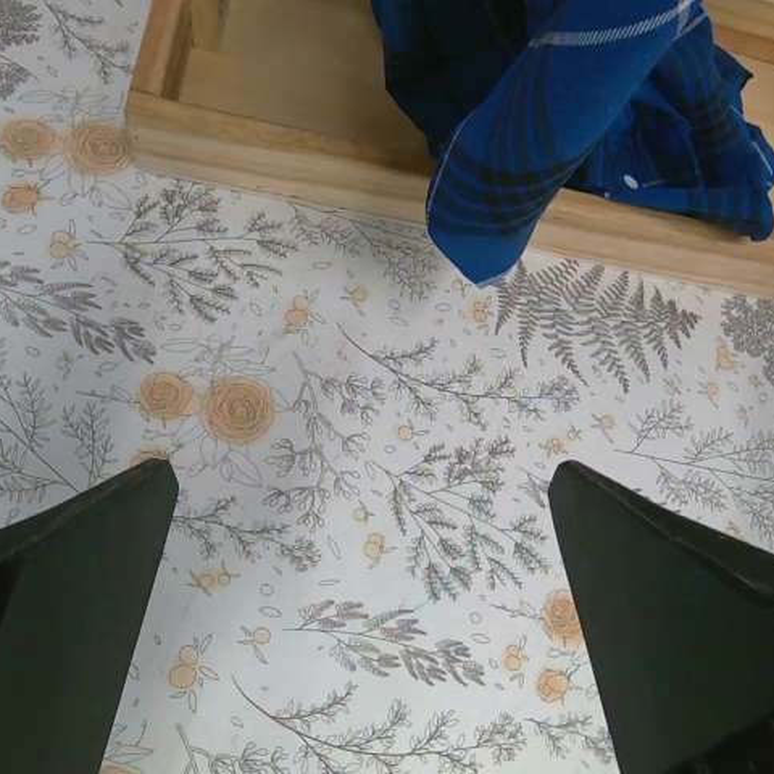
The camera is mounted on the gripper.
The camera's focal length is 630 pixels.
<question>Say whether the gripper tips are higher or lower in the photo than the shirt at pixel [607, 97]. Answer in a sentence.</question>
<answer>The gripper tips are lower in the photo.</answer>
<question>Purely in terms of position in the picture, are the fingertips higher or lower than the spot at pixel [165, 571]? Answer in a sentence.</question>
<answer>In the picture, the fingertips appear higher than the spot at pixel [165, 571].</answer>
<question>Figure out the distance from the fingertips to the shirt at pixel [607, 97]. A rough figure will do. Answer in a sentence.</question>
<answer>Measured from the fingertips, the shirt at pixel [607, 97] is 13 cm away.</answer>
